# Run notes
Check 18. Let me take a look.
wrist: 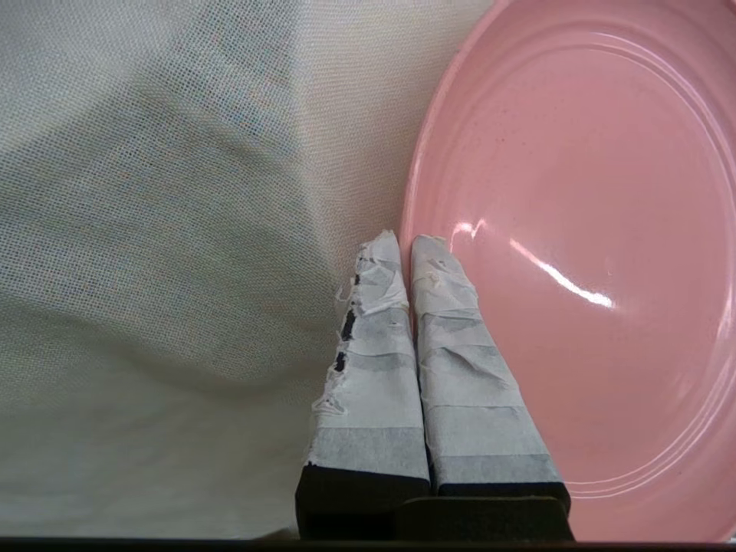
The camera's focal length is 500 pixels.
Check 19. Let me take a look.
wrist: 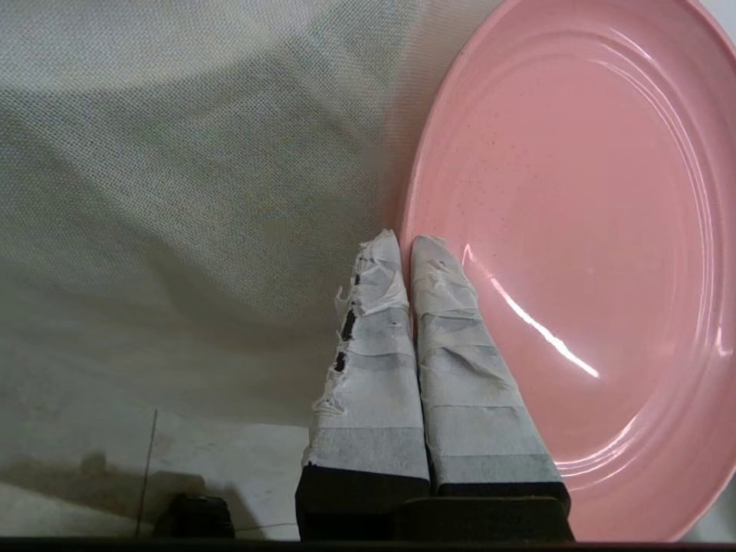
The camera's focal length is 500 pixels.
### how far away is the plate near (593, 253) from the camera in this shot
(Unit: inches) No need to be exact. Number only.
8

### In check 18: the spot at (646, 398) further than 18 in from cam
no

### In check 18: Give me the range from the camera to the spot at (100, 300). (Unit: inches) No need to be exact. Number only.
5

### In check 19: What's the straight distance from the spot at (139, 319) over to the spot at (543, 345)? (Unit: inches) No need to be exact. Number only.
6

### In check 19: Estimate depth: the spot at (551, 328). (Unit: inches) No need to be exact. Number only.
7

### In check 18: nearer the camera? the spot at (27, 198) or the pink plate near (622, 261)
spot at (27, 198)

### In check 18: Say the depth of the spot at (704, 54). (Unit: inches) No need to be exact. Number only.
7

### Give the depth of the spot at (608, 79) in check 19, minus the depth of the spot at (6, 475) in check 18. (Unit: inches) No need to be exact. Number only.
2

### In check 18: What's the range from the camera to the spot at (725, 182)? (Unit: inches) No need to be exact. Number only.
8

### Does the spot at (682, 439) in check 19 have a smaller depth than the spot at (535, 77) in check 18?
no

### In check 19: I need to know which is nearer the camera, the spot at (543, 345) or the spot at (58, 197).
spot at (58, 197)

